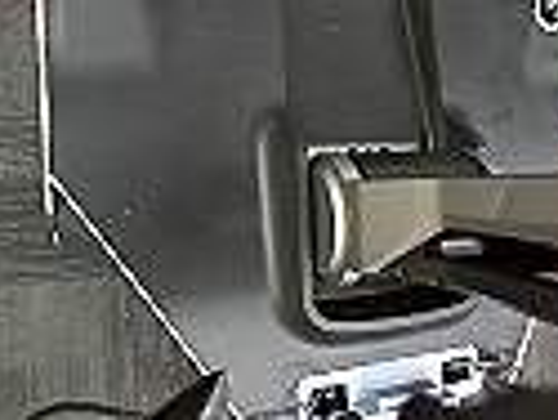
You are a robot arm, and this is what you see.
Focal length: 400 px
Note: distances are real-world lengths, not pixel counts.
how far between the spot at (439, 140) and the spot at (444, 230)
227 millimetres
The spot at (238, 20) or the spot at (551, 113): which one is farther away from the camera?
the spot at (551, 113)
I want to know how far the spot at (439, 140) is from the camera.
475 millimetres
